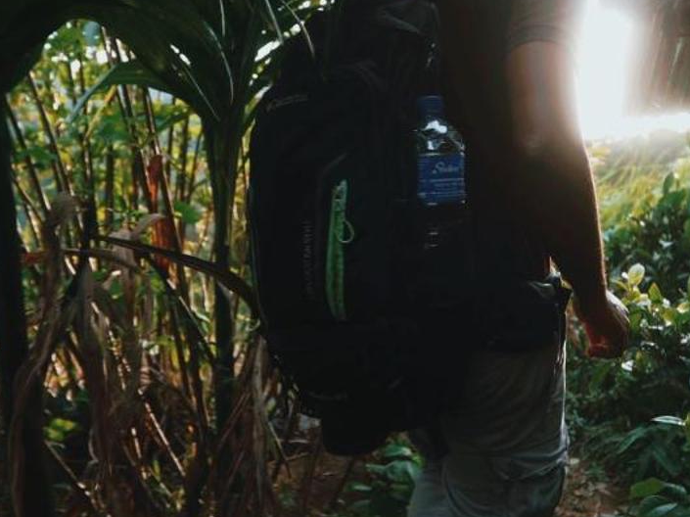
The distance from the dark t-shirt at <475, 69> to the plastic water bottle at <439, 174> is 26cm.
The distance from the black backpack at <363, 208> to the palm tree trunk at <30, 482> is 61cm.
The distance from the point at <313, 309> to the man at <504, 388> is 38cm.
The distance from the point at <653, 6> to the point at <381, 146> is 86cm.
The camera depth at the black backpack at <363, 208> is 152cm.
Along the camera's viewing axis, the dark t-shirt at <475, 69> is 169cm out.
The point at <540, 40> has a depth from the camera of 157cm.
